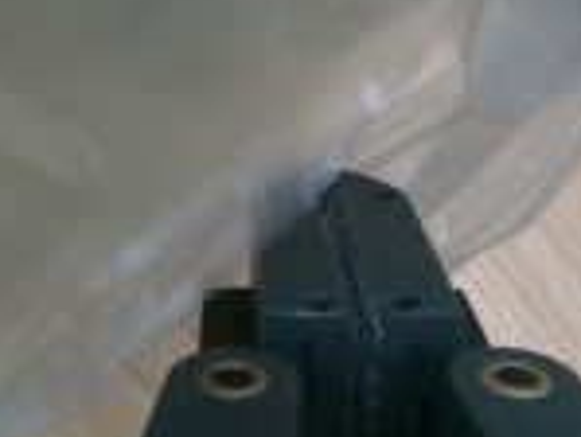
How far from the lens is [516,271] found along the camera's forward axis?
0.181 metres

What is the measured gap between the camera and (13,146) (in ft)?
0.535

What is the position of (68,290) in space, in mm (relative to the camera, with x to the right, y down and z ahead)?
(-42, 14, 159)

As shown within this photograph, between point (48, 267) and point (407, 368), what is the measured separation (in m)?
0.097

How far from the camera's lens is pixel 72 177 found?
6.39 inches

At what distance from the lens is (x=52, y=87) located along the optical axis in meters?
0.167

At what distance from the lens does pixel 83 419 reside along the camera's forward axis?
0.507 feet

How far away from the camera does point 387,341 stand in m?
0.081

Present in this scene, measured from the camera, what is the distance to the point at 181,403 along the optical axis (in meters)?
0.069

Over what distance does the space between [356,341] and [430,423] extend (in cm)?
1.0

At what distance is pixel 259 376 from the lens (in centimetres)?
7.3

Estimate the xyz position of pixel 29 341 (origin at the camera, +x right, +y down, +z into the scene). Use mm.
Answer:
(-49, 23, 156)

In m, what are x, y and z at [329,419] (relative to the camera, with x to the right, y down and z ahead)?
(0.004, 0.019, 0.081)

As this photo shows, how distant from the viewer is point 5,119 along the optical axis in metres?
0.164
